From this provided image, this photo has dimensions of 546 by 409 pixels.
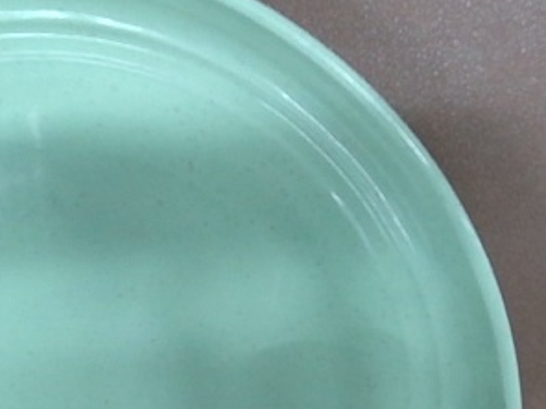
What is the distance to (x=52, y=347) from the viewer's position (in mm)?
165

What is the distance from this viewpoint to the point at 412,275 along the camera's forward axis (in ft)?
0.48

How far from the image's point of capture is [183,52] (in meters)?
0.15

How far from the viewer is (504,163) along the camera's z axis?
0.494 feet

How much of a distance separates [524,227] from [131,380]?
95 mm

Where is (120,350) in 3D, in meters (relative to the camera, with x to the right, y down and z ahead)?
(-0.034, 0.033, 0.164)

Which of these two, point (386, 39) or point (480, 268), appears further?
point (386, 39)

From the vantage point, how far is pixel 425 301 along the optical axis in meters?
0.15

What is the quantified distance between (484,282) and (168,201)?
0.07 metres

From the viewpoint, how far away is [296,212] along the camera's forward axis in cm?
15.3

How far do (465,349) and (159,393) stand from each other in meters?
0.07

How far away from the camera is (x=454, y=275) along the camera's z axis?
0.13 meters

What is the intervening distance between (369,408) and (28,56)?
0.10 metres

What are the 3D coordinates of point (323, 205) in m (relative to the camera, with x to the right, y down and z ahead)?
(0.011, 0.000, 0.151)

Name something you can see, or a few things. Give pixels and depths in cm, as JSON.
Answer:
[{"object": "mint green plate", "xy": [96, 288], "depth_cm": 16.2}]

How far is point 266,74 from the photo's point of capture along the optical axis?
14.1 cm

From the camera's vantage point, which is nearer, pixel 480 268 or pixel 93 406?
pixel 480 268

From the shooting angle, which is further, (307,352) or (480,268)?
(307,352)
